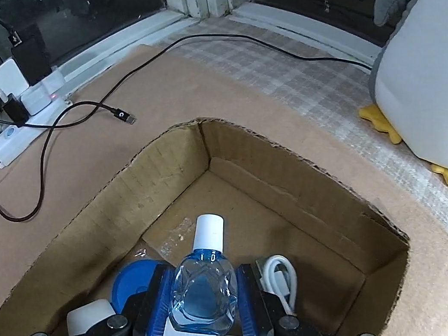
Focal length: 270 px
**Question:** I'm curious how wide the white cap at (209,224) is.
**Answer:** 13 mm

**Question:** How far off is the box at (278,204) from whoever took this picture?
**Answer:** 187 mm

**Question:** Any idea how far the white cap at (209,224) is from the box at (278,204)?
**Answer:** 83 mm

